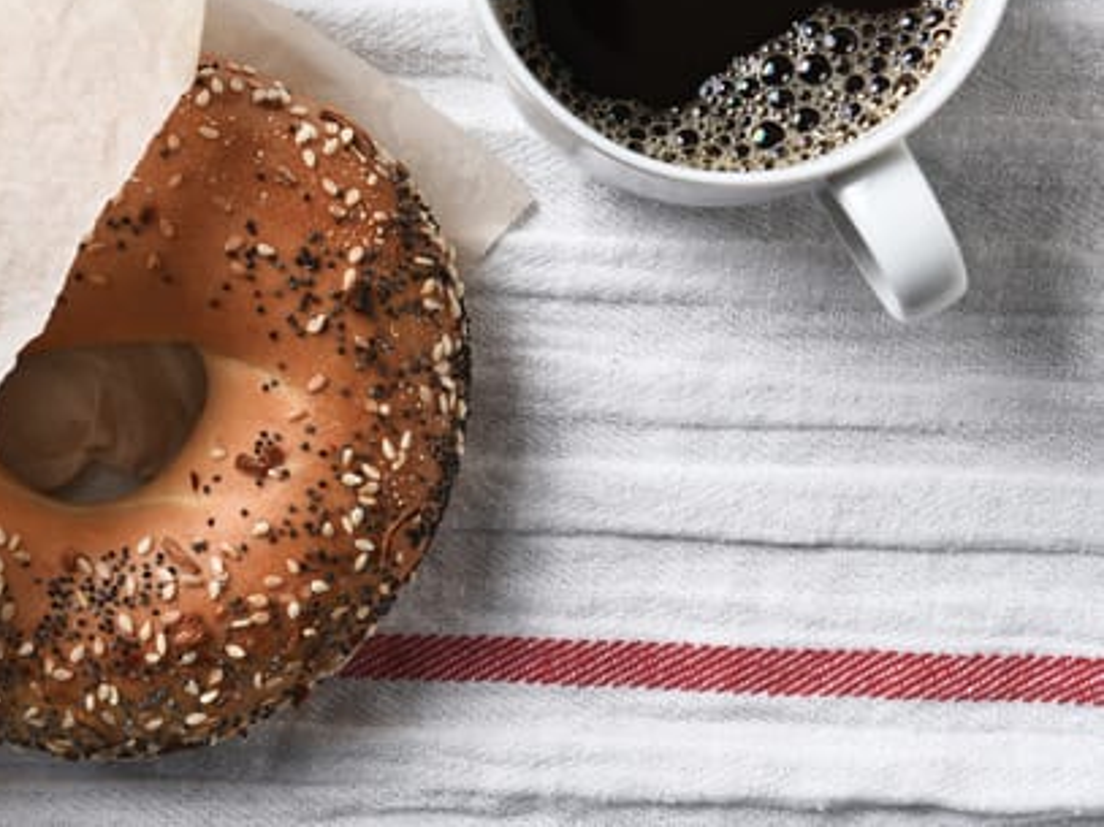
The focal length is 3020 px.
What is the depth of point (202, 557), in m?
0.484
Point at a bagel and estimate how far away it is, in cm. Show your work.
Pixel: (248, 467)
Edge pixels: (52, 749), (372, 142)
Size in pixels = sqrt((372 - 52)**2 + (749 - 142)**2) = 686 px
Actual size ~ 11.0 cm
Depth = focal length * actual size / size in pixels = 3020 * 11.0 / 686 = 48.4 cm
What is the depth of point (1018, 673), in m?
0.535
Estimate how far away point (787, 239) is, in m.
0.525
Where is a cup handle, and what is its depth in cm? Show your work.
Pixel: (899, 234)
Edge pixels: (861, 166), (937, 310)
Size in pixels = sqrt((937 - 861)**2 + (310 - 166)**2) = 163 px
Actual size ~ 2.5 cm
Depth = focal length * actual size / size in pixels = 3020 * 2.5 / 163 = 46.3 cm
